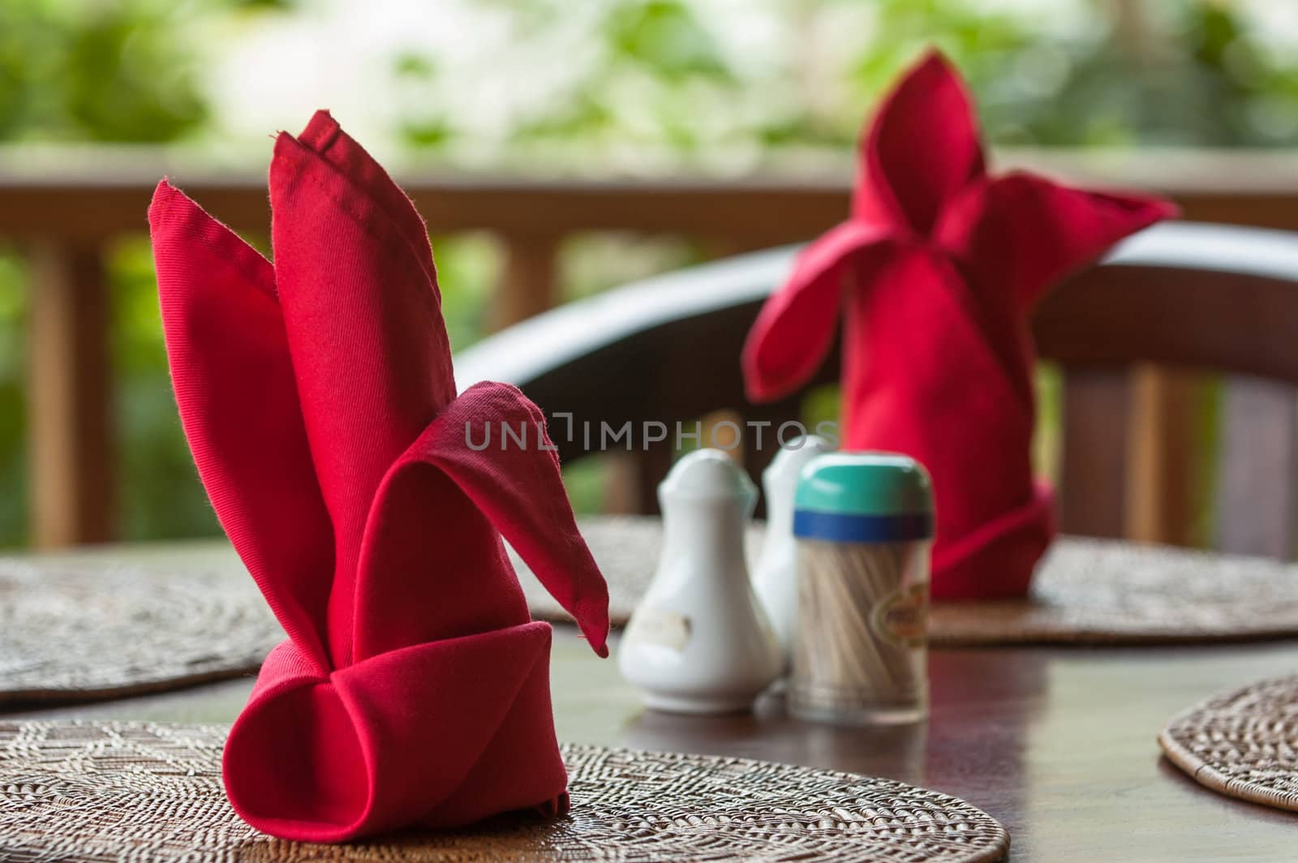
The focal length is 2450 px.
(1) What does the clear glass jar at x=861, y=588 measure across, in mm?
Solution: 41
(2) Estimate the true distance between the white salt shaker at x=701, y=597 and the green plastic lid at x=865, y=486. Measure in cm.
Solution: 6.7
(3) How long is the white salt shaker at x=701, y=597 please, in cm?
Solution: 8.6
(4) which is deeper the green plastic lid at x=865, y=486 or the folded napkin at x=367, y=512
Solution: green plastic lid
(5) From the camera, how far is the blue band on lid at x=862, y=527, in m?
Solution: 0.782
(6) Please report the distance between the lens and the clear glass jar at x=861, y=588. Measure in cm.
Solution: 79.0
